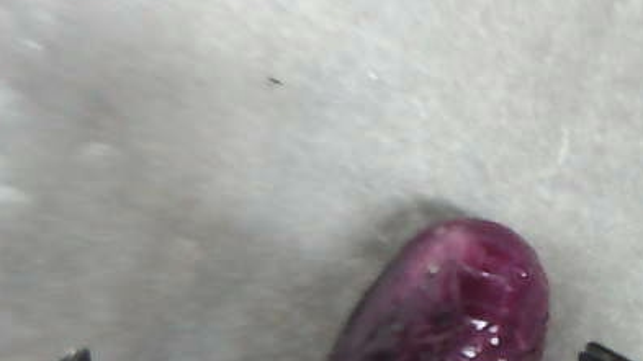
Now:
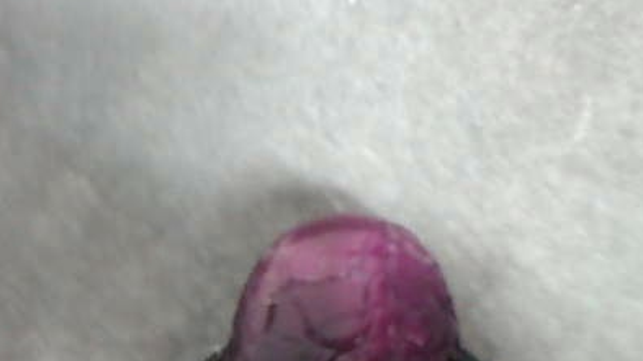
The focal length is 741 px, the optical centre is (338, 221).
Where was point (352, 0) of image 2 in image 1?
[373, 78]
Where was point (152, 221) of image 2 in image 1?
[244, 266]
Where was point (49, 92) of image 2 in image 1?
[158, 179]
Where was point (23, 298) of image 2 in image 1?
[157, 335]
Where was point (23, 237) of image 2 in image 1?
[151, 290]
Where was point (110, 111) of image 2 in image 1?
[203, 187]
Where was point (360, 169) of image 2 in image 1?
[395, 206]
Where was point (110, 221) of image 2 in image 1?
[213, 270]
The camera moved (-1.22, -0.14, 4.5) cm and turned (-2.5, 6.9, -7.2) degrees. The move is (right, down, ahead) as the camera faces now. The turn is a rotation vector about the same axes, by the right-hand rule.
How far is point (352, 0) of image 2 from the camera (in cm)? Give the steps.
In image 1: (373, 78)
Lens distortion: small
With the camera's turn undone = (373, 78) rotated by (2.5, -6.9, 7.2) degrees = (304, 44)
Parallax in x = 304 - 352 = -48 px
Pixels from centre = 304 - 338 = -34 px
Depth = (focal length · move right - pixels from centre · move ahead) / parallax = (741 · (-1.22) - (-34) · 4.5) / (-48) = (-904.02 - (-153)) / (-48) = -751.02 / (-48) = 15.6 cm
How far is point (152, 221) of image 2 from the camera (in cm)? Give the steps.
In image 1: (244, 266)
Lens distortion: small
With the camera's turn undone = (244, 266) rotated by (2.5, -6.9, 7.2) degrees = (149, 216)
Parallax in y = 216 - 221 = -5 px, too small to triangulate
Depth by eye ≈ 15.7 cm
